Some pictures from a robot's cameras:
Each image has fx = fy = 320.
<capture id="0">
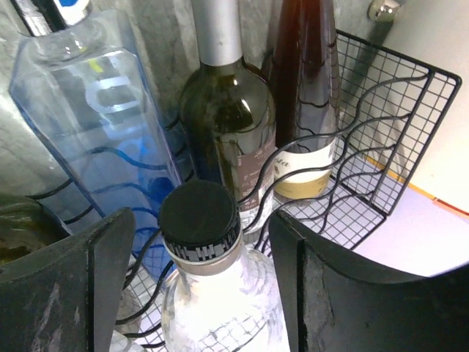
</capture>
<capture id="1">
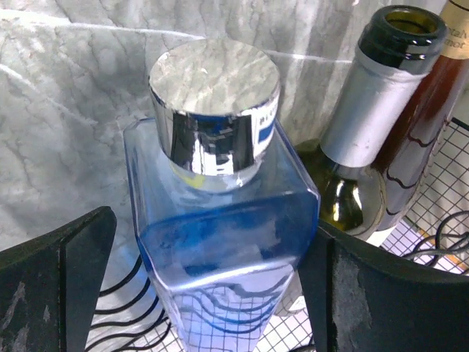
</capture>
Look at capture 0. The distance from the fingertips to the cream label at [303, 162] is 20 cm.
